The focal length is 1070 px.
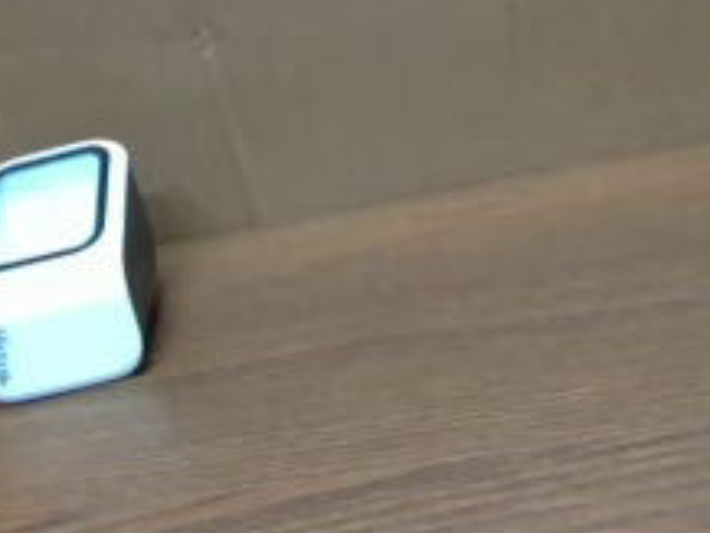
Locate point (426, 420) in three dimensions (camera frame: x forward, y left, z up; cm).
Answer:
(44.2, -3.0, -6.3)

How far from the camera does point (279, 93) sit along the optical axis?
625mm

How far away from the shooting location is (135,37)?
0.62 m

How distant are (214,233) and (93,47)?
0.449 ft

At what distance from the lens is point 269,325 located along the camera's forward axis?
546 mm

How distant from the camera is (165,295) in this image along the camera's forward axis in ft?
1.99

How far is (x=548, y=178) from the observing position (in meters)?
0.62

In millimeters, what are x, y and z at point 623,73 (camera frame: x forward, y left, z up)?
(600, -152, 110)

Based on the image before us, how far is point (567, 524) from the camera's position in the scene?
1.208ft

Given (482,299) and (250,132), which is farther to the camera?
(250,132)

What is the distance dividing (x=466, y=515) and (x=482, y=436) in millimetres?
44

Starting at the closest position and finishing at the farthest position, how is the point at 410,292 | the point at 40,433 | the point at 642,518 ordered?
the point at 642,518 → the point at 40,433 → the point at 410,292

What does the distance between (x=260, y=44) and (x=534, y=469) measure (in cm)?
32.0

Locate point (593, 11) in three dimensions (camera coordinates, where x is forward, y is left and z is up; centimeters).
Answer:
(58.5, -13.2, 14.2)

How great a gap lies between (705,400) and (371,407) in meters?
0.14

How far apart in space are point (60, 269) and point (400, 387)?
17.7cm

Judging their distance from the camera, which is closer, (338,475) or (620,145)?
(338,475)

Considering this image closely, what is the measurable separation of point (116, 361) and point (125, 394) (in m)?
0.02

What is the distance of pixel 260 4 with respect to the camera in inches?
23.67

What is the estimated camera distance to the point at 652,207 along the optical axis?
0.56m

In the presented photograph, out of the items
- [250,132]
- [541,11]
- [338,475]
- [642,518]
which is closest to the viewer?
[642,518]

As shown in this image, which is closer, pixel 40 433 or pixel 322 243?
pixel 40 433

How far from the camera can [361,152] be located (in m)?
0.64
